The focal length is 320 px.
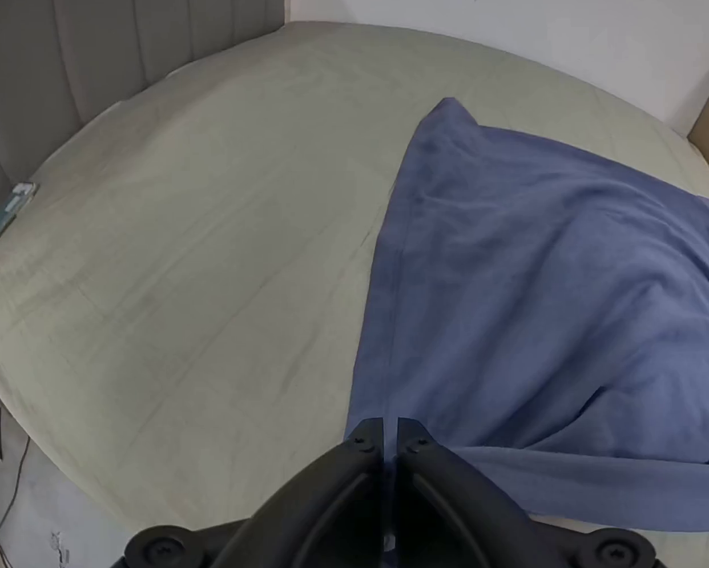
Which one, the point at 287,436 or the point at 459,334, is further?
the point at 459,334

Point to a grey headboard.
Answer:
(82, 37)

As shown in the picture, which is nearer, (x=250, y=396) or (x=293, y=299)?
(x=250, y=396)

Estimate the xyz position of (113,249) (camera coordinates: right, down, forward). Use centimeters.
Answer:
(-19.9, -2.7, 22.1)

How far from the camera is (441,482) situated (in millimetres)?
67

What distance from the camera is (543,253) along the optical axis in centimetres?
22.7

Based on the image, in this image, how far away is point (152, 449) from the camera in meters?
0.139

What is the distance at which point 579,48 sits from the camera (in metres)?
0.657

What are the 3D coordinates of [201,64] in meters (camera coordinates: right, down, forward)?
(-0.332, -0.450, 0.531)

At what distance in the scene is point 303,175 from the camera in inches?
10.98

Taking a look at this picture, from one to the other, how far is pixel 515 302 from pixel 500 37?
3.256 feet

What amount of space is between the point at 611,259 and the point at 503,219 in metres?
0.103

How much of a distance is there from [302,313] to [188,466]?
109mm

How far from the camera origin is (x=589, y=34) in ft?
1.994

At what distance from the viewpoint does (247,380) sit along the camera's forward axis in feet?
0.549

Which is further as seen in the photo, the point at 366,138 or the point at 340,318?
the point at 366,138

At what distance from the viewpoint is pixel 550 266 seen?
21.9 cm

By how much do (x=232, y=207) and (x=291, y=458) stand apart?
0.639 ft
